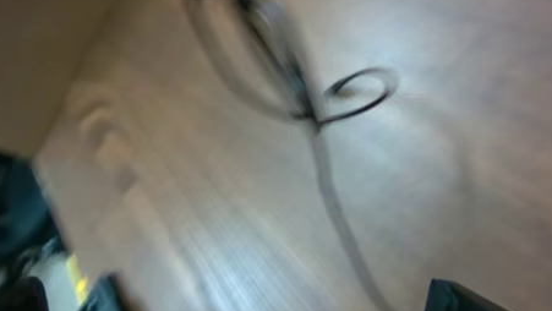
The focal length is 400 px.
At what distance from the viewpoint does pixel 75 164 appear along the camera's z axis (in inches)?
26.14

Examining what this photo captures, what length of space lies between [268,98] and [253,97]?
2.1 cm

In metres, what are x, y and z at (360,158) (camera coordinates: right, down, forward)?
(0.073, 0.003, 0.357)

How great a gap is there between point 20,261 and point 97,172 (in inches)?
90.50

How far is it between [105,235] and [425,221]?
441mm

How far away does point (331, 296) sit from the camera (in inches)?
13.52

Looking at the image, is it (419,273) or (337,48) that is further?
(337,48)

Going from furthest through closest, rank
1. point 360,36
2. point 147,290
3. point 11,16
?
point 11,16
point 147,290
point 360,36

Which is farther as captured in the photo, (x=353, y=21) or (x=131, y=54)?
(x=131, y=54)

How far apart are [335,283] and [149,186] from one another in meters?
0.29

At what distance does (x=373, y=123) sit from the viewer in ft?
1.17

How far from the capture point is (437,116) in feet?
1.07

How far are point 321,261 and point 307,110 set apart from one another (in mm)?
146

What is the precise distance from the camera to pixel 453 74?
32.8cm

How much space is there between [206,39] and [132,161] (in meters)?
0.20

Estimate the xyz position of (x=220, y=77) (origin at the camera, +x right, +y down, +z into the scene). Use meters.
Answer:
(-0.069, -0.097, 0.490)

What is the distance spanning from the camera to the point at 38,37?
0.67 meters

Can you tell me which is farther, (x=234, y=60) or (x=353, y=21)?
(x=234, y=60)

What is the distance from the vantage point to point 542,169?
0.28 m

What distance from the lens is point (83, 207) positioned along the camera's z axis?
61.4 centimetres

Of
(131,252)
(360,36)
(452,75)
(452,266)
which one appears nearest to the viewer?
(452,266)

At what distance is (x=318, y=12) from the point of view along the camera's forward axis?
0.42m

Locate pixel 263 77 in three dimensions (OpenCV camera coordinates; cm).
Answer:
(-1.5, -8.7, 44.7)
